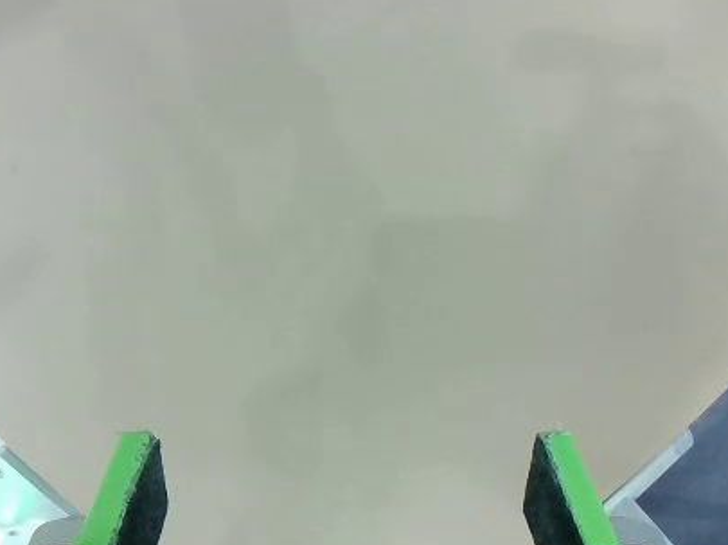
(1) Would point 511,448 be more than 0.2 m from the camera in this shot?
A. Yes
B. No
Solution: A.
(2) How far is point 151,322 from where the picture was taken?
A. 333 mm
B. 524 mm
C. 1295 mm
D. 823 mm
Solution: A.
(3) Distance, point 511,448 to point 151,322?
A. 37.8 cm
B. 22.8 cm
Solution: B.
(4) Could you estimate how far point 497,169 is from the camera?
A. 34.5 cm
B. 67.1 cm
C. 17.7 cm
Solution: A.
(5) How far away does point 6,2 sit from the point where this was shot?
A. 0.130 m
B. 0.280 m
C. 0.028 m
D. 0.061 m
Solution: B.
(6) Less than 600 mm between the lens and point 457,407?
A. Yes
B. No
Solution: A.
